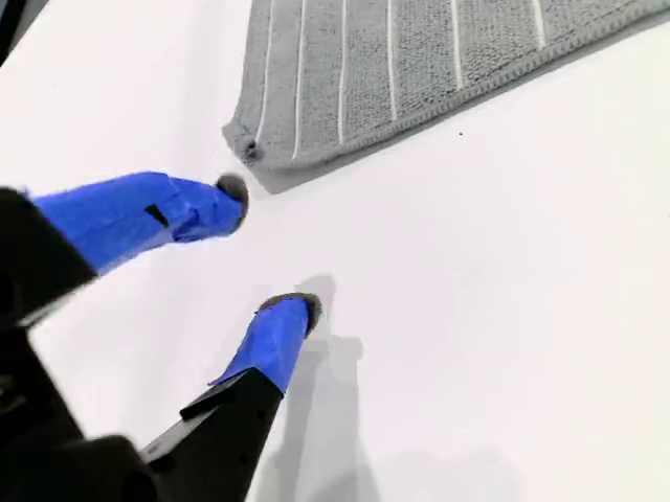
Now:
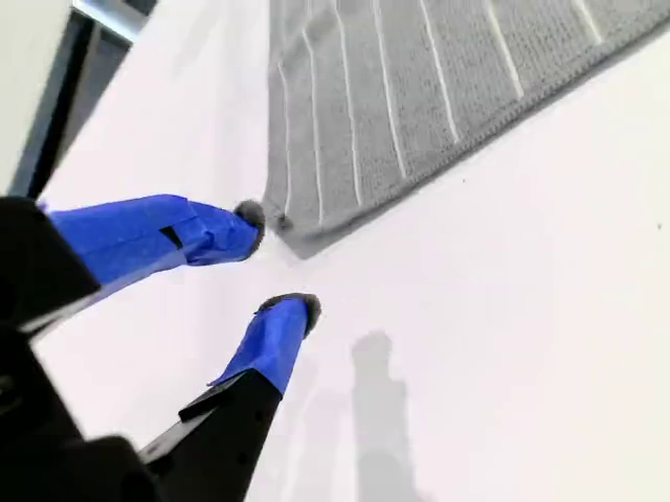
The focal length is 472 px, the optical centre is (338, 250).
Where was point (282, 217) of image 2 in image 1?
[251, 143]
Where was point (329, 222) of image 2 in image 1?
[305, 157]
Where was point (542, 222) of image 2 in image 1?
[539, 195]
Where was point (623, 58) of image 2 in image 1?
[665, 19]
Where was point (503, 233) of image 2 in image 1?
[493, 200]
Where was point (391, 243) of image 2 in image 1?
[370, 191]
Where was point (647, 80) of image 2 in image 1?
out of view
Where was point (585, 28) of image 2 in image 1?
out of view
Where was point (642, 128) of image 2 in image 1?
out of view
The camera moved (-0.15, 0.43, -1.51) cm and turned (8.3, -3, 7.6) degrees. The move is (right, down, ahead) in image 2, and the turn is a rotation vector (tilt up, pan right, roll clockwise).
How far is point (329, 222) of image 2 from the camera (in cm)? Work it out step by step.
Match in image 1: (305, 157)
Lens distortion: small
With the camera's turn undone = (305, 157) rotated by (-8.3, 3, -7.6) degrees = (323, 230)
Shift in y = 230 - 222 = 8 px, too small to triangulate
Depth ≈ 19.9 cm
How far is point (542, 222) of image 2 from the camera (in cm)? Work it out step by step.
Match in image 1: (539, 195)
Lens distortion: small
With the camera's turn undone = (539, 195) rotated by (-8.3, 3, -7.6) degrees = (562, 235)
Shift in x = 562 - 542 = 20 px
Pixels from centre = 562 - 338 = 224 px
Depth = (focal length · move right - pixels from centre · move ahead) / shift = (472 · (-0.15) - 224 · (-1.51)) / 20 = (-70.8 - (-338.24)) / 20 = 267.44 / 20 = 13.4 cm
